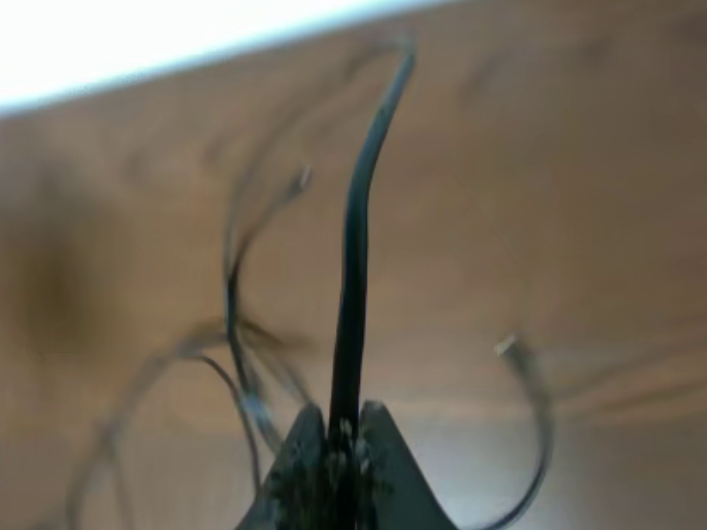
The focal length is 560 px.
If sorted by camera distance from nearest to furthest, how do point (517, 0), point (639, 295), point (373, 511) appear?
point (373, 511)
point (639, 295)
point (517, 0)

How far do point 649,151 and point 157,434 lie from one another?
46.7 centimetres

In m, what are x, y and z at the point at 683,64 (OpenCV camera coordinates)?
(0.240, -0.146, 0.407)

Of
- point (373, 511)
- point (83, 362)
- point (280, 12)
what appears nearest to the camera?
point (373, 511)

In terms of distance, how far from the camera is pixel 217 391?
486mm

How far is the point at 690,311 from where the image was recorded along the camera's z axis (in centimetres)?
38.8

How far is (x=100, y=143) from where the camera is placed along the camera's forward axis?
55.8 cm

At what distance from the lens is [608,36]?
425 millimetres

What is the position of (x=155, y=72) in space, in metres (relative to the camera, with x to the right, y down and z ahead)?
(-0.200, -0.193, 0.548)

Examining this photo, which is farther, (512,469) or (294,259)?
(294,259)

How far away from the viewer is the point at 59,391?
53.7 centimetres

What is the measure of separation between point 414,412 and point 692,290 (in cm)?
21.4

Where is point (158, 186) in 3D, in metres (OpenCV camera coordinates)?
(-0.189, -0.076, 0.530)

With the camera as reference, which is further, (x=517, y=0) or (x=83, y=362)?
(x=83, y=362)

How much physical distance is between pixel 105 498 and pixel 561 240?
1.500 feet

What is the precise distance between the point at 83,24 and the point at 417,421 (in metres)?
0.447

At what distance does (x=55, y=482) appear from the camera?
0.526 m

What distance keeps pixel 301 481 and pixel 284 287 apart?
0.415 m

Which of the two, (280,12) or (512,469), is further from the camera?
(280,12)

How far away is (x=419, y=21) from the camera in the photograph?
0.471 m

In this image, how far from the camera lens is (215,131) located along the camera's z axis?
1.701ft

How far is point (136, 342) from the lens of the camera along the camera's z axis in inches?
20.36

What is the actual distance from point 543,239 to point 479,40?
17.2 cm
